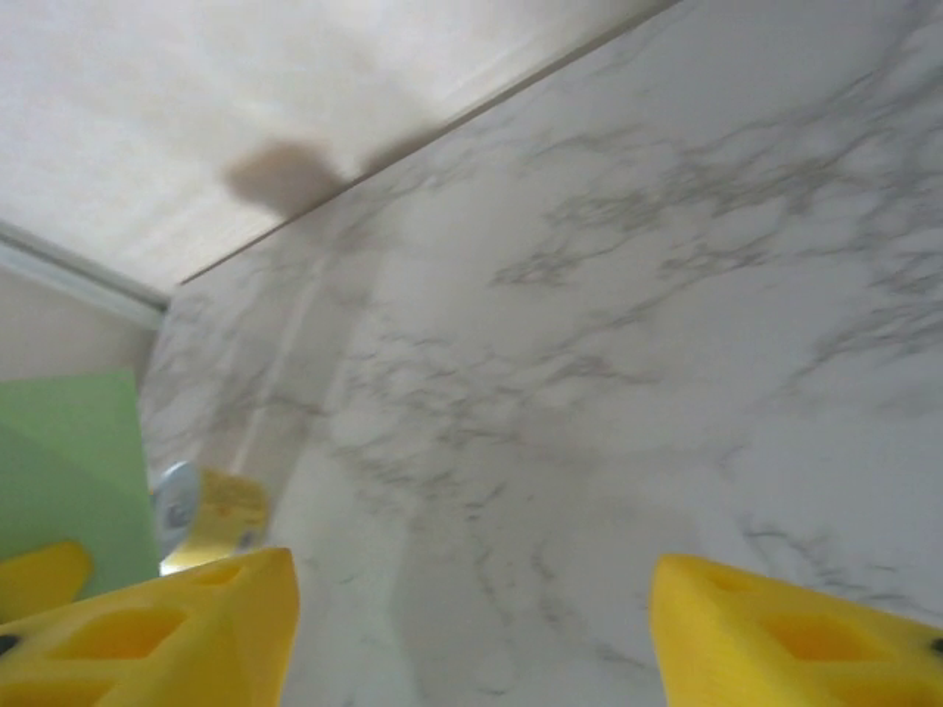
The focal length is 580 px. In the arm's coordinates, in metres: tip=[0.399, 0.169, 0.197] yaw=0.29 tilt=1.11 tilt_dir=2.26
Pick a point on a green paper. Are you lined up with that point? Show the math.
Green paper: at (74, 472)
Where the gripper would land if it went straight down: (776, 651)
Offset right in the image: about -0.197 m
Offset up in the image: about 0.060 m
Image right, in the arm's axes = (cos(yaw), sin(yaw)) = (cos(0.29), sin(0.29)) = (0.958, 0.286)
Image up, in the arm's axes = (-sin(yaw), cos(yaw)) = (-0.286, 0.958)
Move = offset right * image right + offset up * image up = -0.197 * (0.958, 0.286) + 0.060 * (-0.286, 0.958) = (-0.206, 0.001) m
Goal = tip + move = (0.399, 0.169) + (-0.206, 0.001) = (0.193, 0.170) m
Distance to move = sqrt((-0.206)^2 + 0.001^2) = 0.206 m
Lined up (within 0.02 m)? 0.206 >= 0.02, so no
